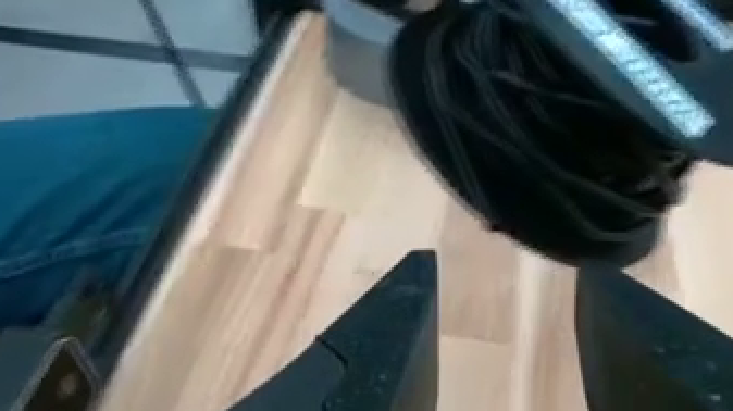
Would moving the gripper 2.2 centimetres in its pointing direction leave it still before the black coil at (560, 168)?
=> no
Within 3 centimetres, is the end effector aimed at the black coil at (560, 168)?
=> yes
